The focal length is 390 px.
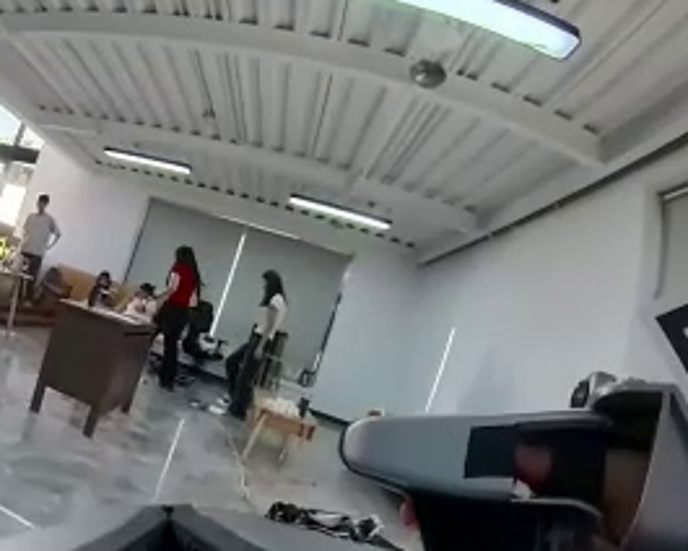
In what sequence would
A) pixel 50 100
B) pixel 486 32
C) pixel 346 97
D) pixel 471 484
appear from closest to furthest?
pixel 471 484, pixel 486 32, pixel 346 97, pixel 50 100

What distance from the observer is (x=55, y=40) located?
2.59 metres

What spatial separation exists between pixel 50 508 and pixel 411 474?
1645 mm

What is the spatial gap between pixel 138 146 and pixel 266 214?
1.79 m

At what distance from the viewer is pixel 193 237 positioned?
4.49 metres

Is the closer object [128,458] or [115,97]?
[128,458]

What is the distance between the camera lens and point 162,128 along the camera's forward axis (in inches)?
164.09

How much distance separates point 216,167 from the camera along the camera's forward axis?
4555 millimetres

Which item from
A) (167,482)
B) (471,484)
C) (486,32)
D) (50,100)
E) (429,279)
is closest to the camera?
(471,484)

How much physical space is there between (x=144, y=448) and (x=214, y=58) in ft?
9.81

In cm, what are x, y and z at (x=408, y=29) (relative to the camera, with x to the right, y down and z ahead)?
(48.4, -146.5, 238.5)

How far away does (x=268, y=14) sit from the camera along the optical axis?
7.826 feet

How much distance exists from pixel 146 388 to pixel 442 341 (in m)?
3.37

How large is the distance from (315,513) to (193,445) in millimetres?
1082

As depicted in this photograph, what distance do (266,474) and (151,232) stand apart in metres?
3.20

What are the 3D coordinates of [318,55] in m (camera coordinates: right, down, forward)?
(-0.080, -1.421, 2.513)

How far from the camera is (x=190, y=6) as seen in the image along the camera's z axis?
2.32 m

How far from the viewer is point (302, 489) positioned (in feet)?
8.34

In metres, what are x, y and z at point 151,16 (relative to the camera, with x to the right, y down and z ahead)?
(-1.176, -1.914, 2.357)

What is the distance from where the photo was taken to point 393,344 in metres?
5.15

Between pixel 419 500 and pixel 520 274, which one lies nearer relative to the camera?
pixel 419 500

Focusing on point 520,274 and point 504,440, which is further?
point 520,274

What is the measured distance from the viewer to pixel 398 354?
5.15m
